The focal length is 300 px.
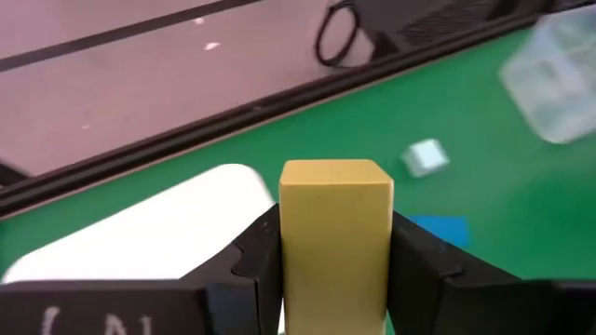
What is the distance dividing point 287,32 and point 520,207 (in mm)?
1418

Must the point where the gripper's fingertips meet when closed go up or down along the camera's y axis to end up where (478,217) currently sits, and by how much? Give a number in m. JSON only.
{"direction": "down", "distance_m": 0.034}

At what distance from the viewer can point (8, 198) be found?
0.29 m

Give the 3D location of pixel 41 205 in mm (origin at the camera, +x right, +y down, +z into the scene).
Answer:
(-263, 36, 303)

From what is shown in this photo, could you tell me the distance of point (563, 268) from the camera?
0.32 m

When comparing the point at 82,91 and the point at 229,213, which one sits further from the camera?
the point at 82,91

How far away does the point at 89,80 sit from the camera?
131.3 centimetres

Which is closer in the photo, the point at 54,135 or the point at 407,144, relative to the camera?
the point at 407,144

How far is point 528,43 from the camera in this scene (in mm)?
357

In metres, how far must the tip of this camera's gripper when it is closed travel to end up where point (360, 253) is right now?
0.03

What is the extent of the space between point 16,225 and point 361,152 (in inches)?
14.36

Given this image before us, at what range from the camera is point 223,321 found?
0.04m

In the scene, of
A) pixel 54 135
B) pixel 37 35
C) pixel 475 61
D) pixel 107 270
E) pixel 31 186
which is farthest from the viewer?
pixel 37 35

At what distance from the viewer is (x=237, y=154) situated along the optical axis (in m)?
0.34

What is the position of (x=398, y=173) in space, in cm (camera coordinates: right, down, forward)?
(11.2, 0.4, 34.7)

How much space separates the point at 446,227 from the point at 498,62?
265 mm

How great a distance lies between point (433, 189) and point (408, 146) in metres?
0.06

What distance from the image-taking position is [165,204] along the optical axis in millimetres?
235

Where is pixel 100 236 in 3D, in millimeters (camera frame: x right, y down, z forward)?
(-153, 51, 228)

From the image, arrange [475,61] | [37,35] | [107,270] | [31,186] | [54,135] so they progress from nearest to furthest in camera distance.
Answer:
[107,270], [31,186], [475,61], [54,135], [37,35]

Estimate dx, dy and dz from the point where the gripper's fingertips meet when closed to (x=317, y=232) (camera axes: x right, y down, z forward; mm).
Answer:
(-6, -4, -34)

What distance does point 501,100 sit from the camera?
0.39 m

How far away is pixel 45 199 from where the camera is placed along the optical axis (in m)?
0.30

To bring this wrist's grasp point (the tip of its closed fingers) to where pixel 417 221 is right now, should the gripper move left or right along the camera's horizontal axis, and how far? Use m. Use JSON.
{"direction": "right", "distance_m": 0.113}

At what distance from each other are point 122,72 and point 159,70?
0.528 ft

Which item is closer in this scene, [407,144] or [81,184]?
[81,184]

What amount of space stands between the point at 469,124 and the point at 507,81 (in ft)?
0.30
